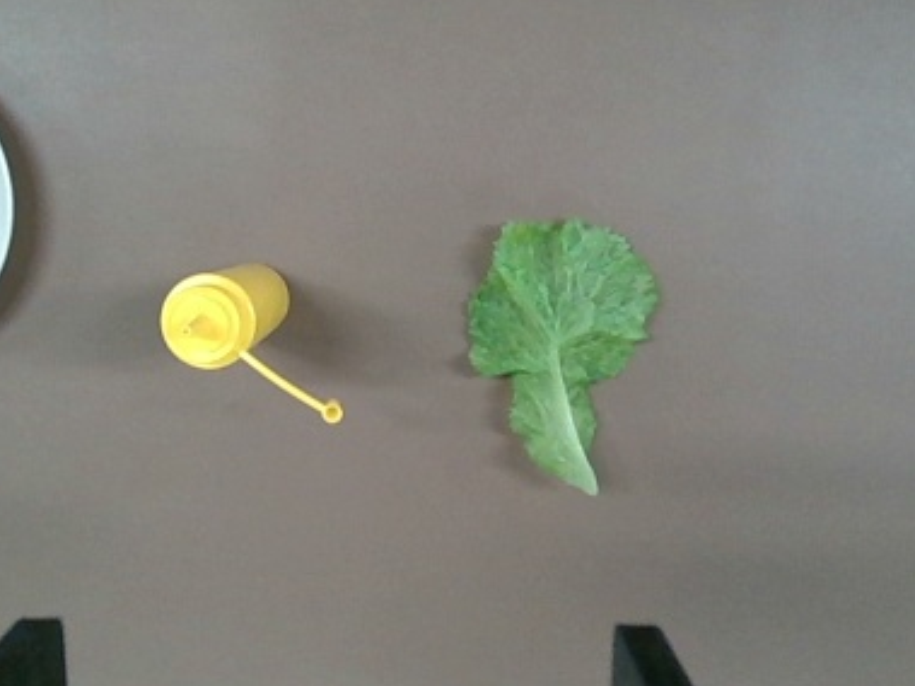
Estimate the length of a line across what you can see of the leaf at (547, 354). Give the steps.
Actual span ≈ 13.9 cm
Edges: (520, 435), (590, 226)
Apparent span = sqrt((590 - 520)^2 + (435 - 226)^2) = 220 px
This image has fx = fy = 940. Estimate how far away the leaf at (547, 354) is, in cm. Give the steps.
Depth = focal length * actual span / apparent span = 940 * 13.9 / 220 = 59.4 cm
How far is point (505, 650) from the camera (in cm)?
63.1
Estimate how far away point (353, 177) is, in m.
0.599
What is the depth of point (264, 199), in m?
0.600
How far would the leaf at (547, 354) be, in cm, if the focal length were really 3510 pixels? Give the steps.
Depth = focal length * actual span / apparent span = 3510 * 13.9 / 220 = 221.8 cm
